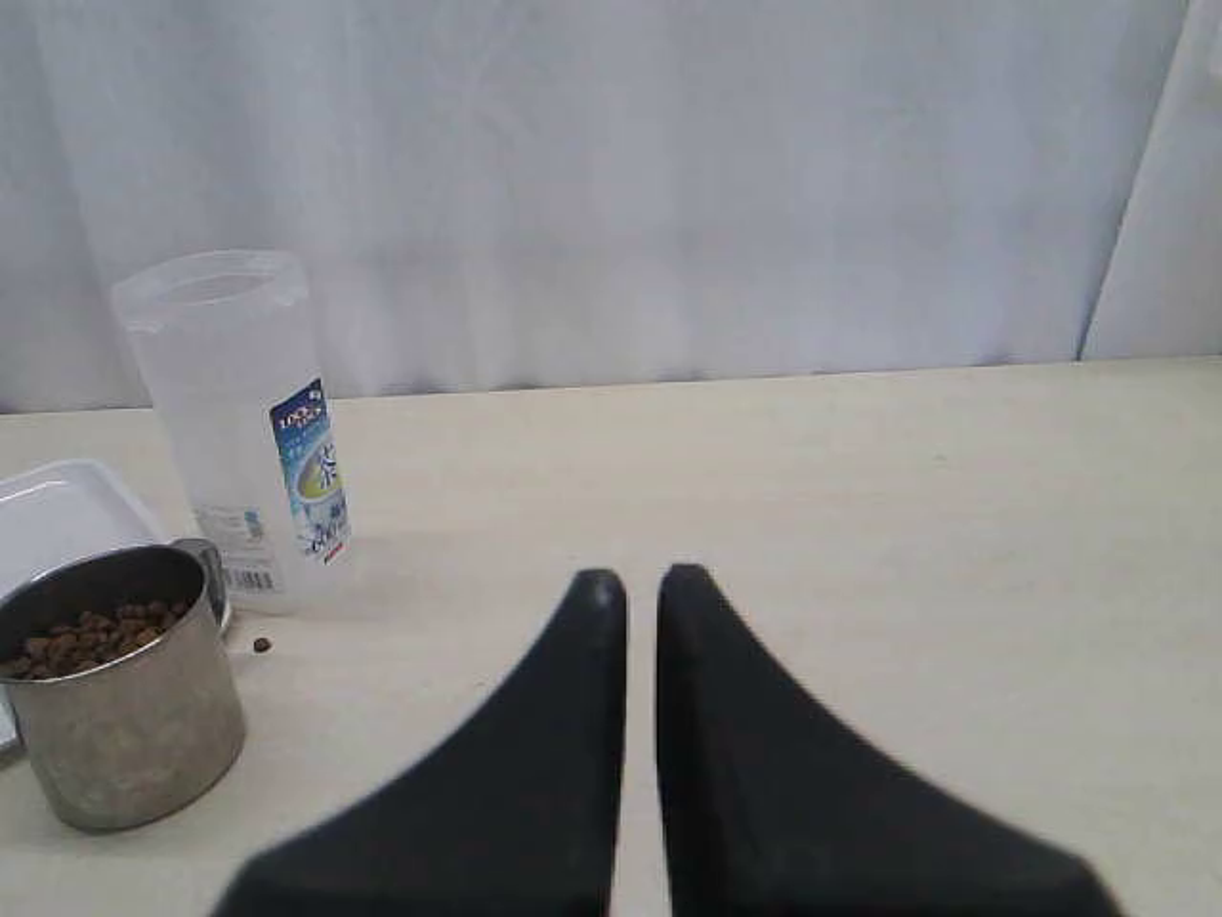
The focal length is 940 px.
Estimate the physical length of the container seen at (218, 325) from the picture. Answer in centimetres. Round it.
18 centimeters
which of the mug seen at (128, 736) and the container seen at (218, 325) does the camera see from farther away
the container
